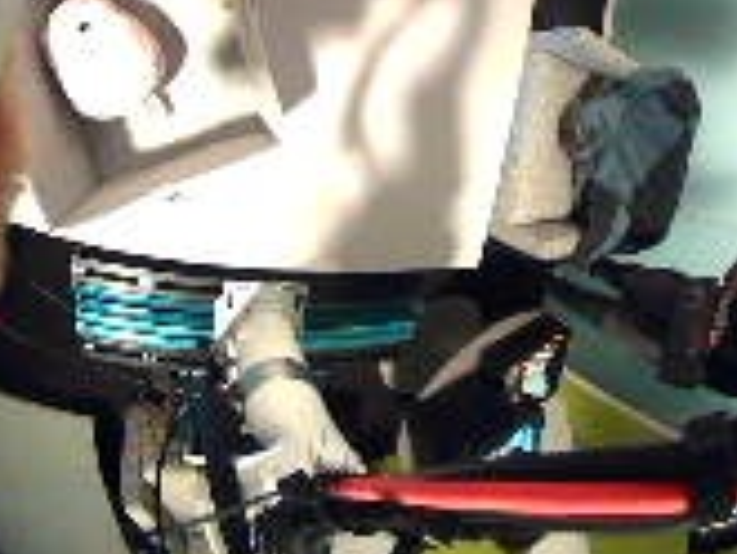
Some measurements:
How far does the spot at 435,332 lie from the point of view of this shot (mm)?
1802 mm

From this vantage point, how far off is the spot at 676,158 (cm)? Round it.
92 cm

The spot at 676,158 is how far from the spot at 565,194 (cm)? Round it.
50 cm

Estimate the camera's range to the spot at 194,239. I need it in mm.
431 mm

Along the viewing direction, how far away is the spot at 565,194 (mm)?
1167 mm

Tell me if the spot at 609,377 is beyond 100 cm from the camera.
yes

